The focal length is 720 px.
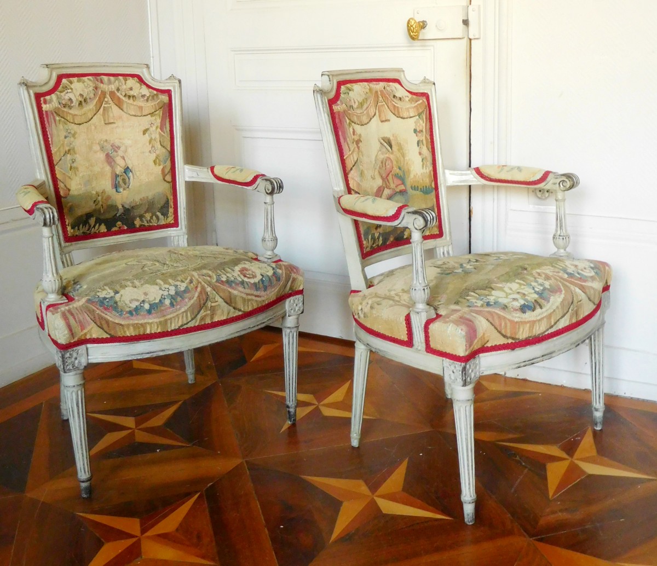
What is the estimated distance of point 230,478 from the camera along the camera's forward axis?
5.70 feet

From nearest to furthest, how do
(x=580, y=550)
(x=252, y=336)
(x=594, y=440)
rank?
1. (x=580, y=550)
2. (x=594, y=440)
3. (x=252, y=336)

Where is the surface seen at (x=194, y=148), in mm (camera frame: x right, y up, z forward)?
(-495, 497, 2654)

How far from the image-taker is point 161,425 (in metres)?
1.99

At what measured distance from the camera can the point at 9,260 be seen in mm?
2238

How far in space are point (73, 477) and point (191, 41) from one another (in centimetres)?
157

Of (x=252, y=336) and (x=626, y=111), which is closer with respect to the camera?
(x=626, y=111)

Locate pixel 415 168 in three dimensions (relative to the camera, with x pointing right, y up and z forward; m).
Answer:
(0.23, 0.30, 1.87)

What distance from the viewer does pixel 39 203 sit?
154 centimetres

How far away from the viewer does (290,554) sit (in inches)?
57.7

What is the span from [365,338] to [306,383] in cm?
64

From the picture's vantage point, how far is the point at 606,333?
2080mm

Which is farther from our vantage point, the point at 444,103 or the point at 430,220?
the point at 444,103

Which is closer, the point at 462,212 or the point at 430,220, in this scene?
the point at 430,220

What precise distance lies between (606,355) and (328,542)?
1.06 m

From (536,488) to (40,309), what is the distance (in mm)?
1201

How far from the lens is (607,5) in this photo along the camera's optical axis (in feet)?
6.17

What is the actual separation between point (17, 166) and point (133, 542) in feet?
4.18

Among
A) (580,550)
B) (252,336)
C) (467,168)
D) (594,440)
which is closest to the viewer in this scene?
(580,550)

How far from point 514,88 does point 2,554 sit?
68.6 inches

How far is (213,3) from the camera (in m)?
2.49

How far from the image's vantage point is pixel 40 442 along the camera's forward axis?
1911 millimetres

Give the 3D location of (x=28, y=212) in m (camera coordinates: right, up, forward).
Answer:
(-0.66, 0.15, 1.57)
